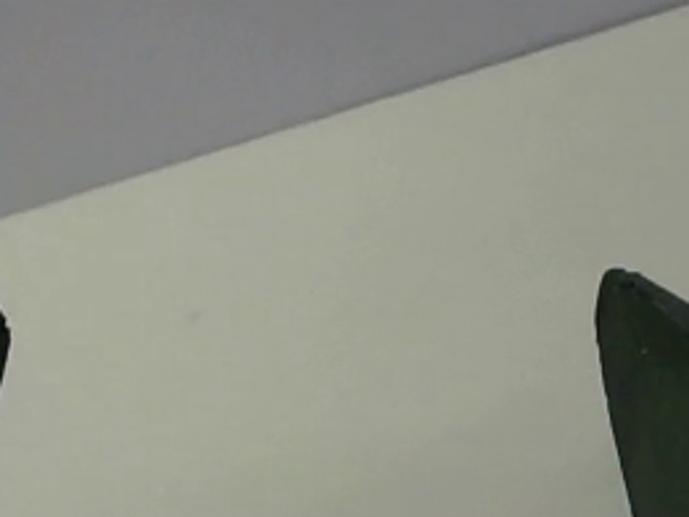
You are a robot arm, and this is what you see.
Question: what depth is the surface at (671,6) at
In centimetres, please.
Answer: 64.4 centimetres

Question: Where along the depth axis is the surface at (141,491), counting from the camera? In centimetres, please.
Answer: 57.0 centimetres

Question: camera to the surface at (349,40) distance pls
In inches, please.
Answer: 26.1 inches

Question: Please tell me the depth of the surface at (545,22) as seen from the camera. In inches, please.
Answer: 25.7 inches

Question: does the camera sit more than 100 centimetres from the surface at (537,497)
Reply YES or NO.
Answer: NO

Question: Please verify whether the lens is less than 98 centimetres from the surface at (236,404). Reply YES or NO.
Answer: YES

